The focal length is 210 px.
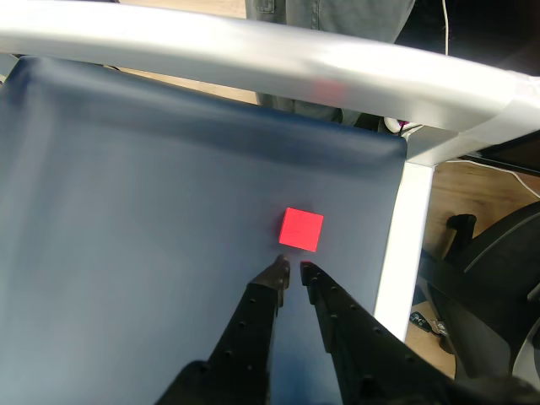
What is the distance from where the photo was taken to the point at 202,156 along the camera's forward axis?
0.514 feet

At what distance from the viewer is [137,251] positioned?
0.512 ft

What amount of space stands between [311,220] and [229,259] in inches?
2.70

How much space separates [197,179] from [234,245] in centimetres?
5.8

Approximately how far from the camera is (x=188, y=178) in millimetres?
157

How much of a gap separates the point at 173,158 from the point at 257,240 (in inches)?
3.51

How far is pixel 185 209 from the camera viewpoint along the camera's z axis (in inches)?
6.17

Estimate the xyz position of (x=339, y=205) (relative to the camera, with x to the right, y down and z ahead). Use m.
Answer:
(0.058, 0.002, 0.158)

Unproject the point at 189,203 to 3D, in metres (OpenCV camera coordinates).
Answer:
(-0.056, 0.001, 0.157)

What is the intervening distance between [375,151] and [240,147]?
0.103m

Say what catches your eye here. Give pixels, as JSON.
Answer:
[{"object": "cube", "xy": [301, 229]}]

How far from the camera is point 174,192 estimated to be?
0.157 m

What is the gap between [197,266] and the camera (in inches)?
6.21

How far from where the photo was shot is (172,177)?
15.7cm

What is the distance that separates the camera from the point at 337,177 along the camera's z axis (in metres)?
0.158
